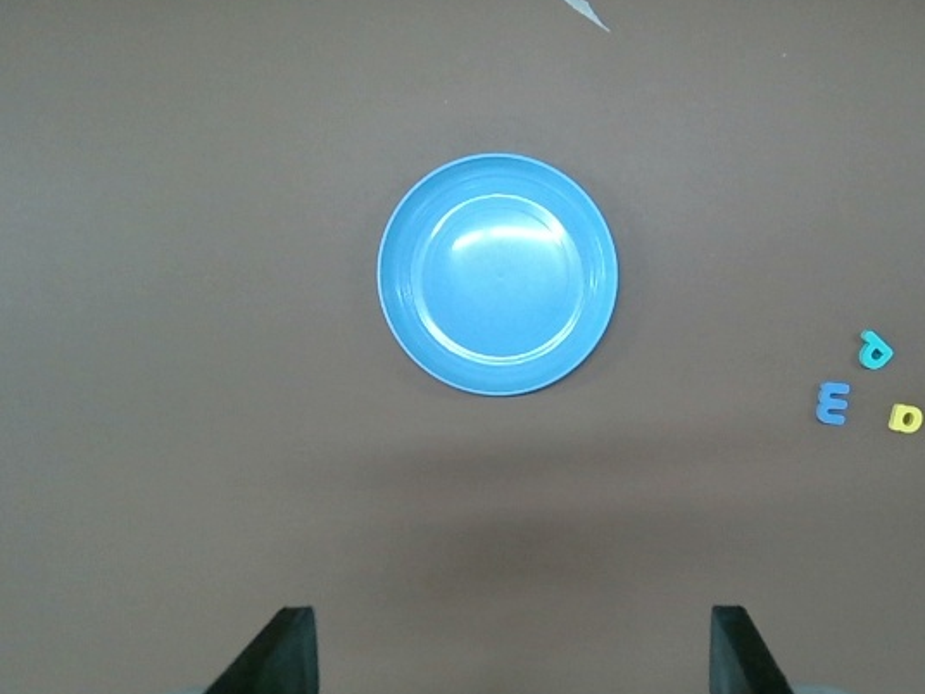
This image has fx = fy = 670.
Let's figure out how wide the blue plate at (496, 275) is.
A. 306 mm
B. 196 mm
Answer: B
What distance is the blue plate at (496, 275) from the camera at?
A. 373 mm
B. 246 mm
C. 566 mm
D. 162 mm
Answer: C
